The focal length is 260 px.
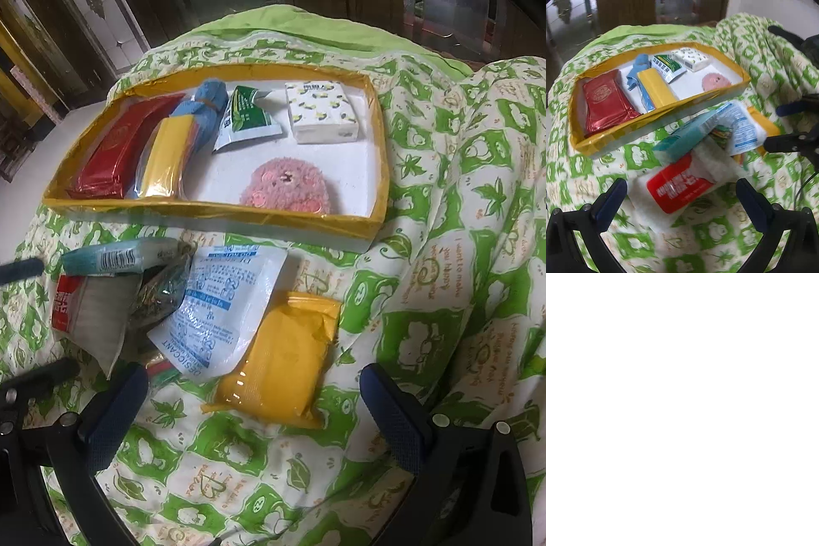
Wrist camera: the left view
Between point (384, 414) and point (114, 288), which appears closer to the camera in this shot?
point (384, 414)

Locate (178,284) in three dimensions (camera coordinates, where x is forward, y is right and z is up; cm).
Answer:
(14.3, -5.5, -0.6)

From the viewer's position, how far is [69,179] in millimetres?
196

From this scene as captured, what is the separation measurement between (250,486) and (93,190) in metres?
0.28

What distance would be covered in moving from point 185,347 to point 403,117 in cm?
25.2

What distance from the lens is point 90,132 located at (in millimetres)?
212

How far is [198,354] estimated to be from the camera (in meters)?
0.13

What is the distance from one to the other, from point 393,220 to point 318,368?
0.353 ft

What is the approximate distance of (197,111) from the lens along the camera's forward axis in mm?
196

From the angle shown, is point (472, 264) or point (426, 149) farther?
point (426, 149)

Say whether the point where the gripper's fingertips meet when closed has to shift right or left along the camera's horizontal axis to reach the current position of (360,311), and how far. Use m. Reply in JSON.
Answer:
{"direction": "right", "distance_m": 0.060}

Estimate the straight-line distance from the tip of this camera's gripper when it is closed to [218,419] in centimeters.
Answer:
4.8

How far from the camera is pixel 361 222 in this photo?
0.13 meters

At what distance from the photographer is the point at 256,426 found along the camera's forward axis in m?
0.13

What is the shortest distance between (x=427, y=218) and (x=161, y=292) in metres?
0.18

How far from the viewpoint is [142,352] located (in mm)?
149

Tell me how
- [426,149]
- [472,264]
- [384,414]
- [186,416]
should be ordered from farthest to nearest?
[426,149]
[186,416]
[472,264]
[384,414]

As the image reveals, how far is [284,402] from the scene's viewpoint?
115 millimetres

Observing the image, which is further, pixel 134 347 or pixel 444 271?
pixel 134 347

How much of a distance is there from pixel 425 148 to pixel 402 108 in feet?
0.15

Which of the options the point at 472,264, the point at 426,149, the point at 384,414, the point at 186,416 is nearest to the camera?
the point at 384,414

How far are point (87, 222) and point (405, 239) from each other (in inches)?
10.68

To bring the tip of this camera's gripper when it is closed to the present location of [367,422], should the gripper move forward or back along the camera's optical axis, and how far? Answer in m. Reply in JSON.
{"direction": "back", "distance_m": 0.021}

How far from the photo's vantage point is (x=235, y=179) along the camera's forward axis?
194 millimetres

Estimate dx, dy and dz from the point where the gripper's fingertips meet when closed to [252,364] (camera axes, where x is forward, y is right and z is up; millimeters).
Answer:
(-1, -1, -2)

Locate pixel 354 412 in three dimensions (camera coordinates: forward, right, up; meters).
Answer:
(0.111, 0.042, -0.069)

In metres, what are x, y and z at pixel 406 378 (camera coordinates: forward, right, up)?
(0.104, 0.065, -0.049)
